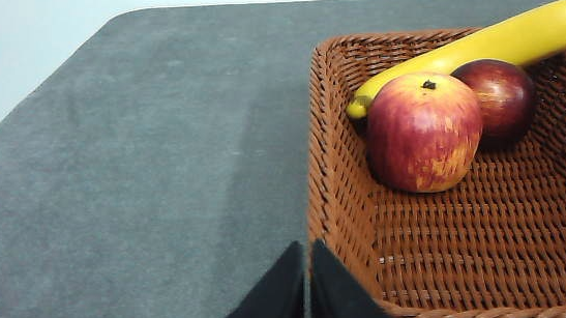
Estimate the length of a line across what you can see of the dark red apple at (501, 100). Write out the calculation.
Physical span ≈ 5.5 cm
Endpoints: (485, 60), (516, 135)
Span in the image = √((516 − 485)² + (135 − 60)²) = 81 px
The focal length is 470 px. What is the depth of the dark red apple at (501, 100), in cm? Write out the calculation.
Distance = focal length × physical span ÷ span in the image = 470 × 5.5 ÷ 81 = 31.9 cm
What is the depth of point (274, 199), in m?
0.319
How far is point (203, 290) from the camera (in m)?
0.258
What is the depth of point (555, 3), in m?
0.337
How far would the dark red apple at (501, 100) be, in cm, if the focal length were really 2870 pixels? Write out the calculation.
Distance = focal length × physical span ÷ span in the image = 2870 × 5.5 ÷ 81 = 194.9 cm
